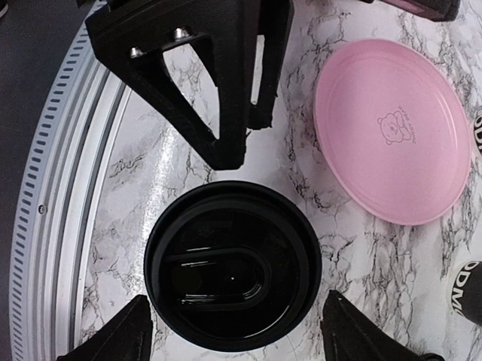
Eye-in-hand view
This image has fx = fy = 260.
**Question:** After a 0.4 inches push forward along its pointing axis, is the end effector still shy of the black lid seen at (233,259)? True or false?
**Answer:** true

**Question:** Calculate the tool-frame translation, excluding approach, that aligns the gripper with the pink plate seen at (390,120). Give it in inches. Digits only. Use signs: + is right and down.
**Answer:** [6.4, -1.6]

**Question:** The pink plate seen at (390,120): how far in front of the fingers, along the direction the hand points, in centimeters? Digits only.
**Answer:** 17.6

